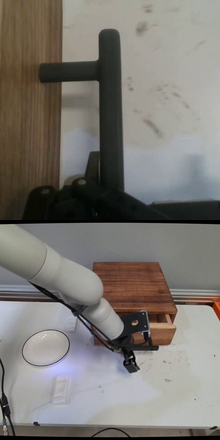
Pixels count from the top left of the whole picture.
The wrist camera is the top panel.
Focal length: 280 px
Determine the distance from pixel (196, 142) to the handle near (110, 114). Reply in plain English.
Looks like 0.11 meters.
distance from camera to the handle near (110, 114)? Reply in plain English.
Maybe 0.16 meters.
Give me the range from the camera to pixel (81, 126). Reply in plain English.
That's 0.25 meters.
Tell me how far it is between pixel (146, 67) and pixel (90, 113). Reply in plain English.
Somewhere around 0.06 meters.
